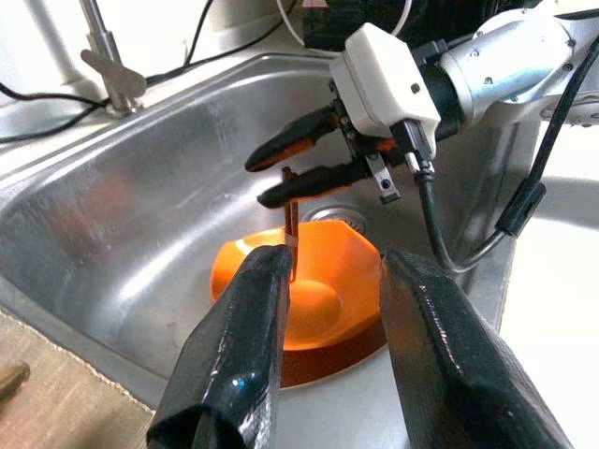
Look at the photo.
The camera sees the bowl at (318,299) at a depth of 17.0 in.
Looking through the camera, the surface at (6,266) is about 11.4 in away.
Looking through the camera, the surface at (123,165) is about 16.5 in away.
